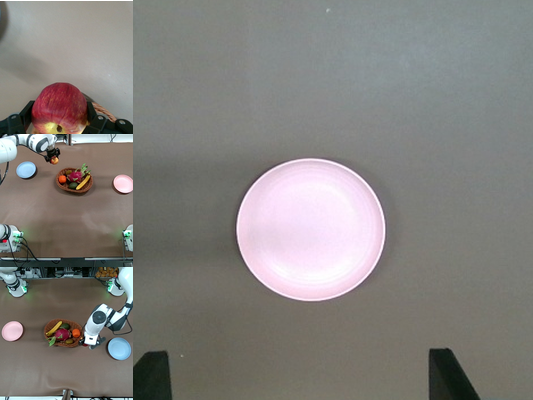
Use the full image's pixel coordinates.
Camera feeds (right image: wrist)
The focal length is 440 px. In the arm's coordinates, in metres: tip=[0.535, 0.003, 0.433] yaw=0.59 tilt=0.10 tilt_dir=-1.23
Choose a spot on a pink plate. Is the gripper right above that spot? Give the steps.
Pink plate: pixel (309, 229)
Where the gripper would land: (324, 175)
Gap right in the image: about -0.022 m
Gap up in the image: about -0.074 m
Image right, in the arm's axes = (cos(yaw), sin(yaw)) = (cos(0.59), sin(0.59)) = (0.831, 0.556)
Image up, in the arm's axes = (-sin(yaw), cos(yaw)) = (-0.556, 0.831)
Move = gap right * image right + gap up * image up = -0.022 * (0.831, 0.556) + (-0.074) * (-0.556, 0.831) = (0.023, -0.074) m
Target = tip + move = (0.535, 0.003) + (0.023, -0.074) = (0.558, -0.071) m
Distance to move = sqrt(0.023^2 + (-0.074)^2) = 0.077 m
Lined up (within 0.02 m)? 0.077 >= 0.02, so no
